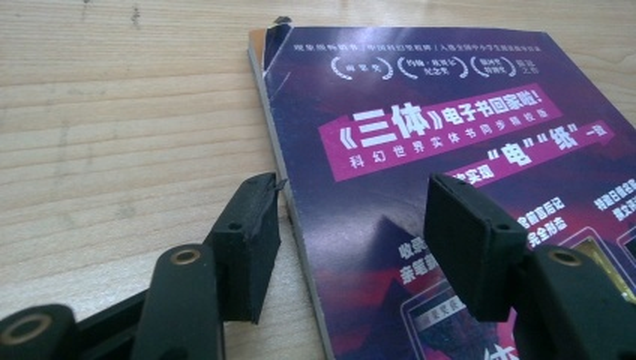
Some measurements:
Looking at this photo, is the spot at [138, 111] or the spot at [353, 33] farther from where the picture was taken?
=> spot at [353, 33]
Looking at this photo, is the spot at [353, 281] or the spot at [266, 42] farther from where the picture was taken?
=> spot at [266, 42]
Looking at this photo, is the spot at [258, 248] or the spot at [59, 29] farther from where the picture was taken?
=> spot at [59, 29]
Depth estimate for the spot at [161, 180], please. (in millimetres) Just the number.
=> 114
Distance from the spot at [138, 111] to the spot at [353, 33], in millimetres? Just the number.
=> 101
